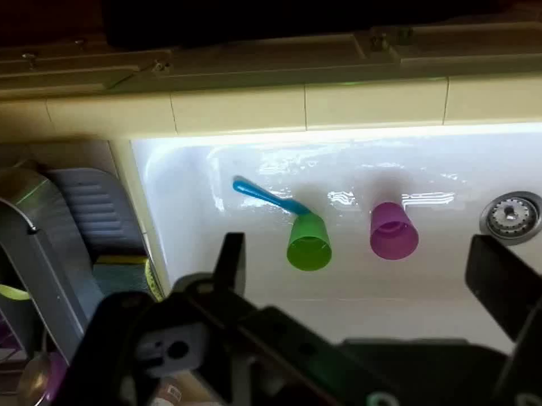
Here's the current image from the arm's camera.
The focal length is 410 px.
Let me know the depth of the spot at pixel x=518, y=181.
26.6 in
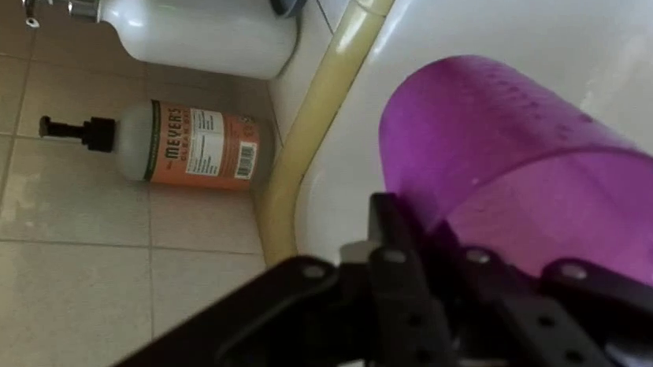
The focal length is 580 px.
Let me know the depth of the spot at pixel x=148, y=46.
17.1 in
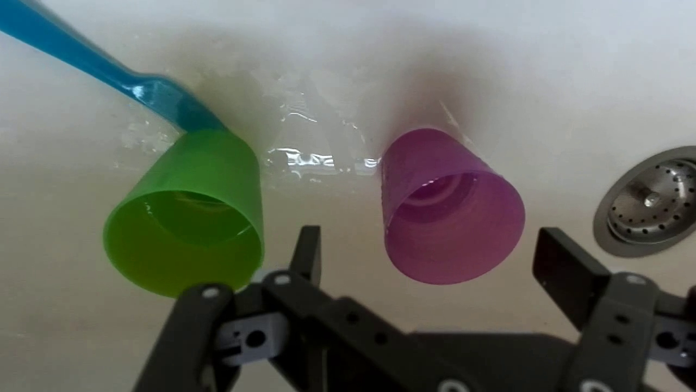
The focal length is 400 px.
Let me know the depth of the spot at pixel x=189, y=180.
7.6 in
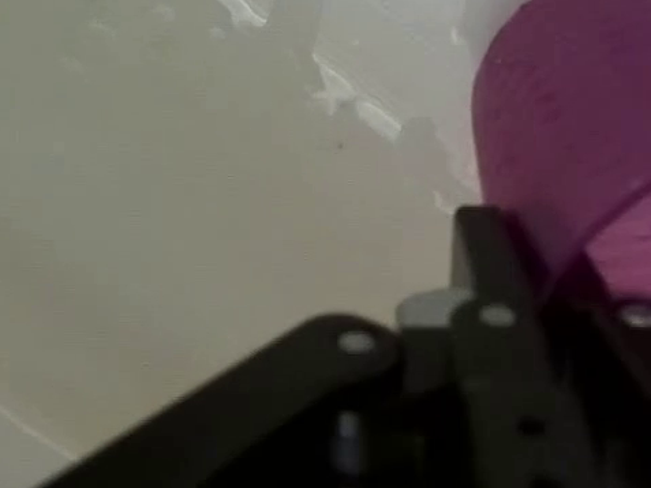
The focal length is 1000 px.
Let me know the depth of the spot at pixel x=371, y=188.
9.9 in
